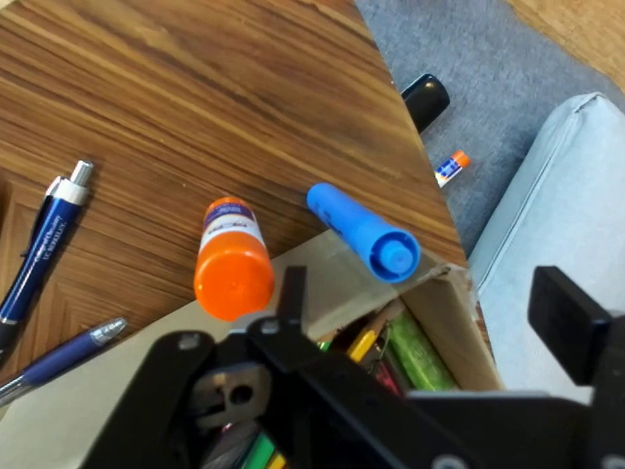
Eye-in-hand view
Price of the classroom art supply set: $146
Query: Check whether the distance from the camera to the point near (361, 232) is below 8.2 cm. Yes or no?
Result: No
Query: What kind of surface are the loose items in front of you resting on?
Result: A wood-grain tabletop
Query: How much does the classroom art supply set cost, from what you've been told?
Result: $146
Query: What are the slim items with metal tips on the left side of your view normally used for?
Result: Writing
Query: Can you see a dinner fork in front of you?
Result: No
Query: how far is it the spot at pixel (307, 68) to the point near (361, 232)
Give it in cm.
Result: Approximately 12 cm
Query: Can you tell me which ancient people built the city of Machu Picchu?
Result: Machu Picchu was built by the Inca.
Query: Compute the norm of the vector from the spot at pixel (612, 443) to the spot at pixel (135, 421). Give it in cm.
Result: Approximately 8 cm
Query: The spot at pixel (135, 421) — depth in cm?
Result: Approximately 9 cm
